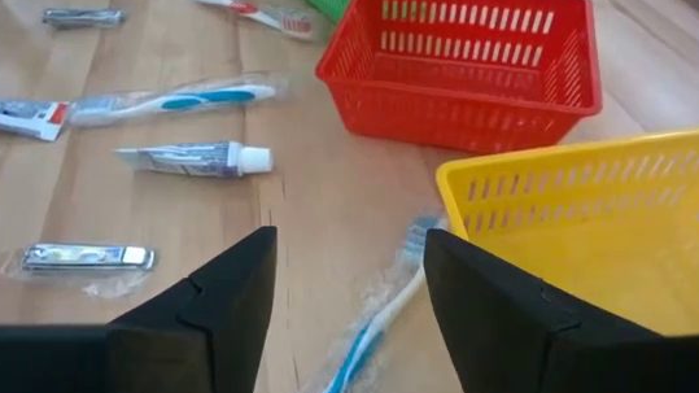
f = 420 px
Moving forward 0.3m, would the gripper's fingertips go farther than the white toothpaste tube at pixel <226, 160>? Yes or no?
Yes.
Does moving the gripper forward 0.06m result in the fingertips passing the yellow basket at pixel <606, 214>? Yes or no?
No.
Looking at this shot, is the white toothpaste tube on the right side of the fingertips? Yes or no?
No.
Can you tell if your hand is to the right of the yellow basket at pixel <606, 214>? Yes or no?
No.
